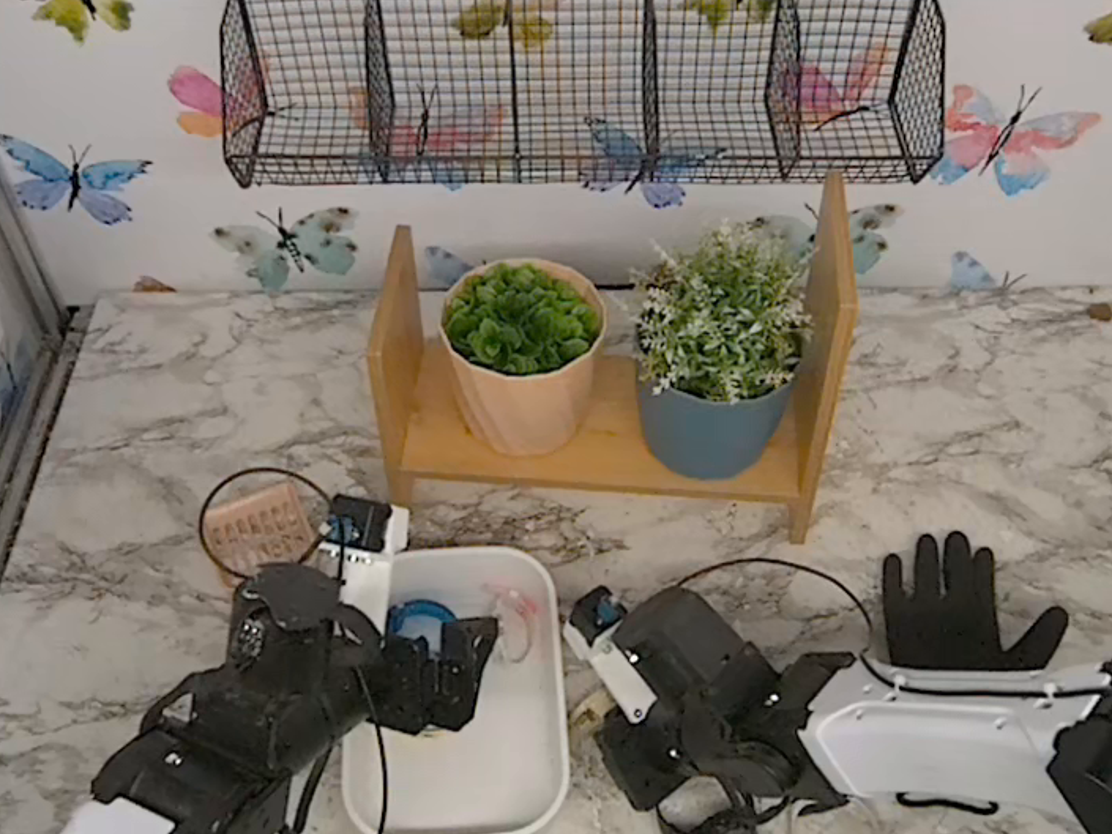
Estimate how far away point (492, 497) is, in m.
1.080
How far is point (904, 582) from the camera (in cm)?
102.0
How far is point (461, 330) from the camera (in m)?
0.960
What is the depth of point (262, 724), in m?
0.623
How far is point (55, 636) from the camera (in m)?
1.005
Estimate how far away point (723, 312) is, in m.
0.898
